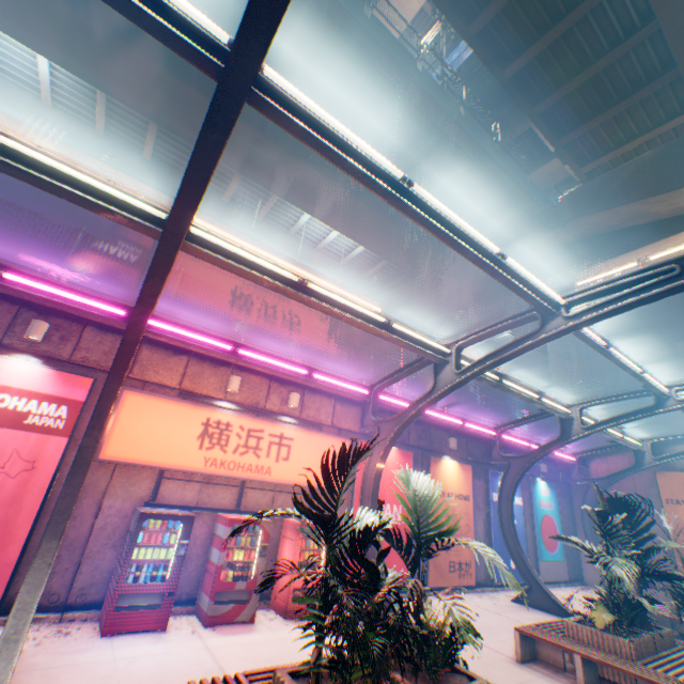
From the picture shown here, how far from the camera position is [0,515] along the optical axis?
6.42 meters

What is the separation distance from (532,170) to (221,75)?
1363 inches

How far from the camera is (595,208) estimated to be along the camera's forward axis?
1305 cm

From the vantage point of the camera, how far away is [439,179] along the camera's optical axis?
14758 mm

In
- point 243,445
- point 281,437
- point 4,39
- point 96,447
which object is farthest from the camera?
point 4,39

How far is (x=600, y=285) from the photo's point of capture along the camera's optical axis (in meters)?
6.70

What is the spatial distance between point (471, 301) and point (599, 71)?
1014cm

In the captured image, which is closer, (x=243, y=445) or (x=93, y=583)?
(x=93, y=583)

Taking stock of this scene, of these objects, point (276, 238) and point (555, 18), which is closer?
point (555, 18)

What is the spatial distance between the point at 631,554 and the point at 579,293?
5.76 metres

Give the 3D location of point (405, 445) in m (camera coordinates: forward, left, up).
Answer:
(13.06, -2.43, -3.94)

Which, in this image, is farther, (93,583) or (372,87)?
(372,87)

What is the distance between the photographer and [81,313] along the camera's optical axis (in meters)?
7.96

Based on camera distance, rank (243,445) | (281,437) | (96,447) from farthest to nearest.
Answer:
(281,437)
(243,445)
(96,447)

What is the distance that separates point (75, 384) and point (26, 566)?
353cm

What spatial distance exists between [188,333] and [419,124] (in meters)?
11.3

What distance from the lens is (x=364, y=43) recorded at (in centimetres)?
1099

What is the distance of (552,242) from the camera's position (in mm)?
14891

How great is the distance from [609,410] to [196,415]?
21592 mm

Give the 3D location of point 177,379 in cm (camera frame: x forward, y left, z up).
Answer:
(895, 429, -99)

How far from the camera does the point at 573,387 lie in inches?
832

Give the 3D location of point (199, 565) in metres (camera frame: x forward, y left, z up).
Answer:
(8.16, 3.40, -5.34)

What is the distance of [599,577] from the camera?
56.8 feet
